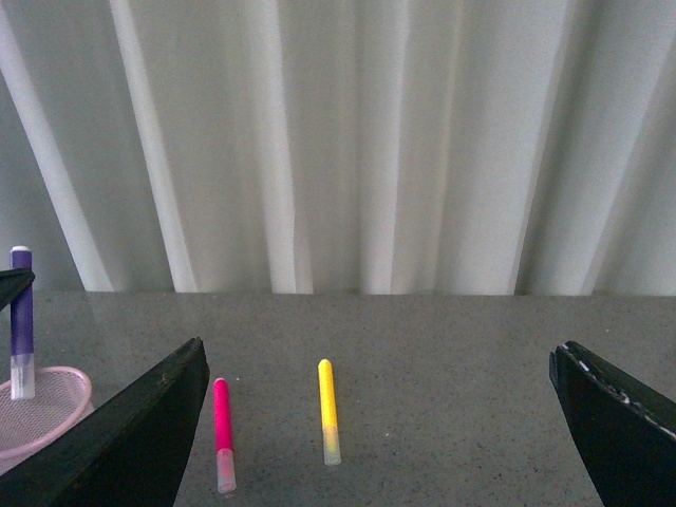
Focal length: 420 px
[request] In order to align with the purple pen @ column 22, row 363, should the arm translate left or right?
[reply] Left.
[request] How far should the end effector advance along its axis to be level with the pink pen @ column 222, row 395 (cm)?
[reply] 24.7 centimeters.
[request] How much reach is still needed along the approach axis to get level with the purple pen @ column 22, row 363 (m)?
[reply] 0.160 meters.
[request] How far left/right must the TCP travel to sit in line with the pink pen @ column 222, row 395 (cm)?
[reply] 13.6 centimeters to the left.
